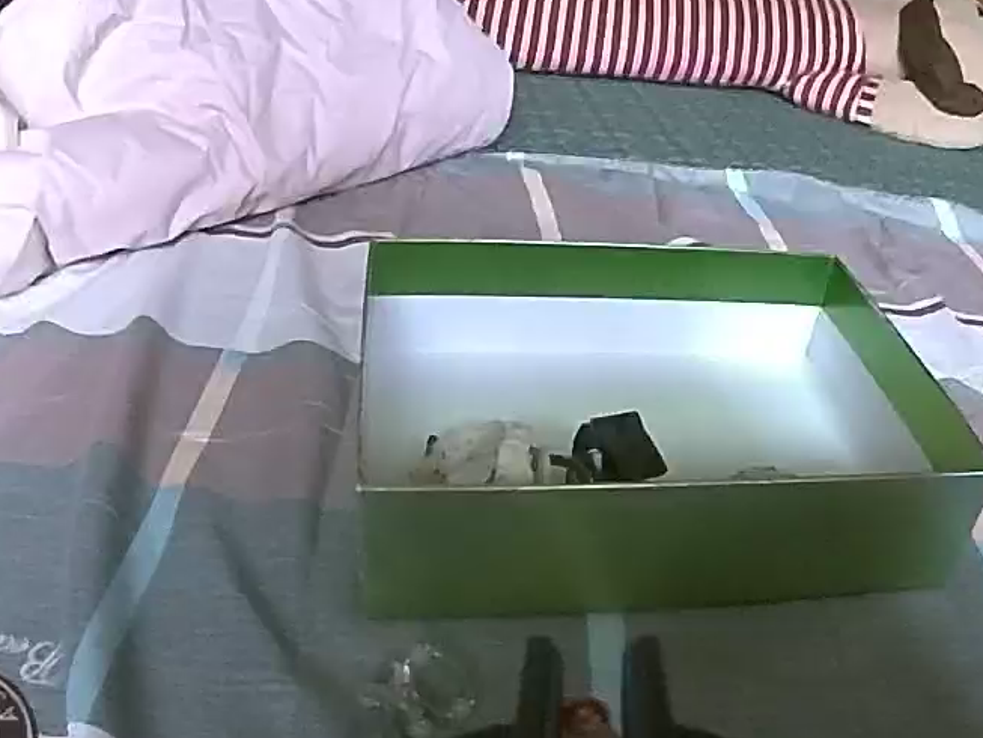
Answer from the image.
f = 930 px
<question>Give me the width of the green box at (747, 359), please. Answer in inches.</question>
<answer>11.6</answer>
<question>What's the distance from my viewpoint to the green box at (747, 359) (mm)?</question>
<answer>555</answer>
